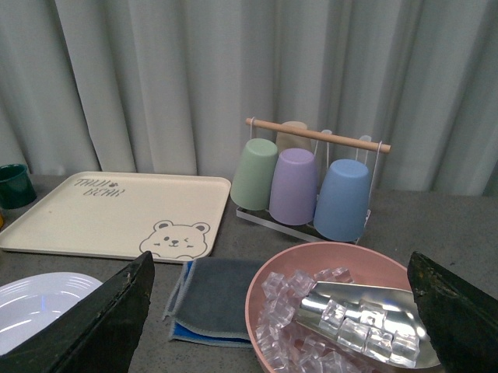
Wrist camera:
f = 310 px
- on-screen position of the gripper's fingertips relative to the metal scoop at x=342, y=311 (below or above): Above
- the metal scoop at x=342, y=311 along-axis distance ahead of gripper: 5.4 in
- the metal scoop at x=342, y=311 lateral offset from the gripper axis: Right 3.5 in
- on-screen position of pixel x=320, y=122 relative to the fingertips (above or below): Above
